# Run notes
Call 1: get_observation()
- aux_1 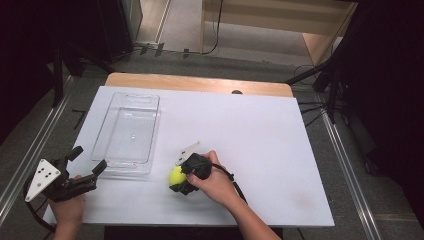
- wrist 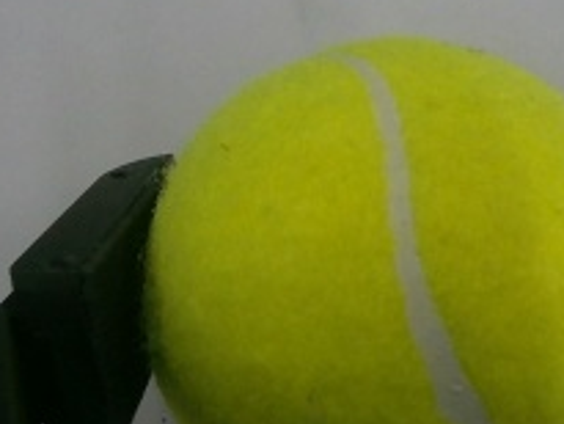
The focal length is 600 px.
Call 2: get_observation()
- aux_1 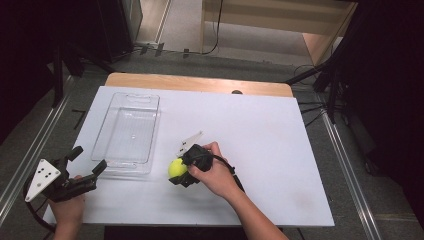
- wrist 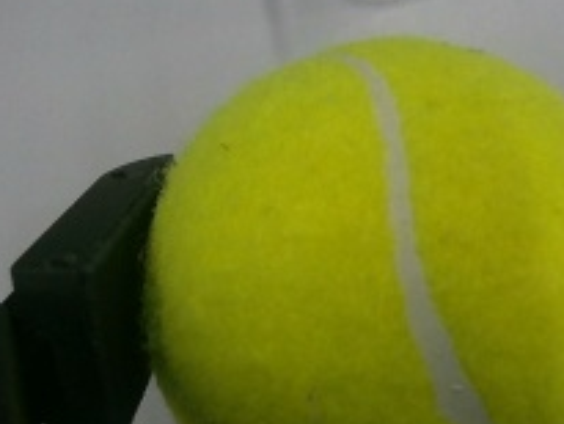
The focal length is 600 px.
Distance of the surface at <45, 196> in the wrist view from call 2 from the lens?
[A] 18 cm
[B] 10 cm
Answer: A
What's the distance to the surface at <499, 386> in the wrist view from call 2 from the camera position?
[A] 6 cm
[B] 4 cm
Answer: A
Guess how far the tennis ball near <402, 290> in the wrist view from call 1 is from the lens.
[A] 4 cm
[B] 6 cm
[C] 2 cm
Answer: B
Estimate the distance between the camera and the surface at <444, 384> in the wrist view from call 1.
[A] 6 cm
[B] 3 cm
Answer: A
